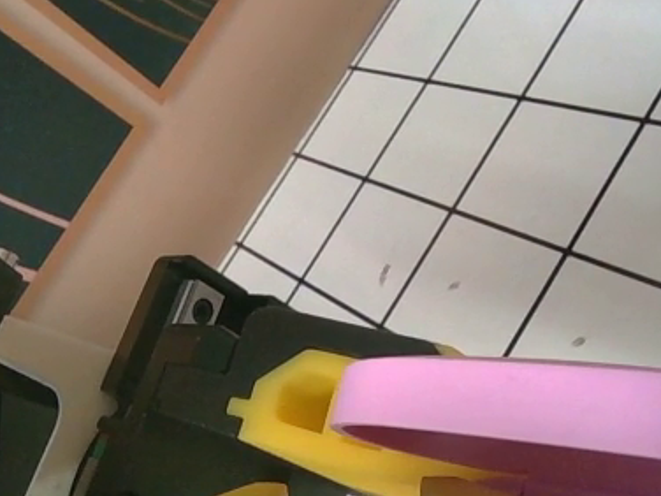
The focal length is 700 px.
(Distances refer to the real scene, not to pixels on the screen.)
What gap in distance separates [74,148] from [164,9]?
0.149 m

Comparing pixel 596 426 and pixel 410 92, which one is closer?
pixel 596 426

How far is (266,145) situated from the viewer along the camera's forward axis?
72.5cm

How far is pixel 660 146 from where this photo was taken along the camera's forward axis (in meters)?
0.428

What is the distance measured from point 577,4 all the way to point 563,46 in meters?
0.040

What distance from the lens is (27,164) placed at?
1.948ft

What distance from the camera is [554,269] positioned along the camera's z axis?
434 mm

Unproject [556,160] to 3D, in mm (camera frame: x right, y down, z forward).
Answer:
(154, -59, 472)

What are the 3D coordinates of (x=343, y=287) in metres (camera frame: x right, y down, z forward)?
(0.010, 0.031, 0.540)

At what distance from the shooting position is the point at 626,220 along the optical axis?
16.47 inches

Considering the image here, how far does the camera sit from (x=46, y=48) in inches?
22.83

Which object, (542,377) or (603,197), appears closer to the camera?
(542,377)

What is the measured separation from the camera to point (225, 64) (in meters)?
0.678

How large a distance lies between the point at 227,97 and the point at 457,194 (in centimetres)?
28.4

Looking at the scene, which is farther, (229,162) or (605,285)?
(229,162)

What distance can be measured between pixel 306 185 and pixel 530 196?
0.728ft

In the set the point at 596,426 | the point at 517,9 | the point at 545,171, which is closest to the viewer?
the point at 596,426

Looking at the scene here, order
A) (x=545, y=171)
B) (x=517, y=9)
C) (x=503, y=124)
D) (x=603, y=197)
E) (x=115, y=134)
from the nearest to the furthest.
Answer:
1. (x=603, y=197)
2. (x=545, y=171)
3. (x=503, y=124)
4. (x=517, y=9)
5. (x=115, y=134)

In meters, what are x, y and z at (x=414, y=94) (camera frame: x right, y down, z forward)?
(0.071, -0.131, 0.594)

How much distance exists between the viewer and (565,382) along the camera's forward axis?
70 millimetres

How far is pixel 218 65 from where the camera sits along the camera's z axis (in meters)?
0.674

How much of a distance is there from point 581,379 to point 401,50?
1.957 ft

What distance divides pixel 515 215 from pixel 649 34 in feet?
0.508
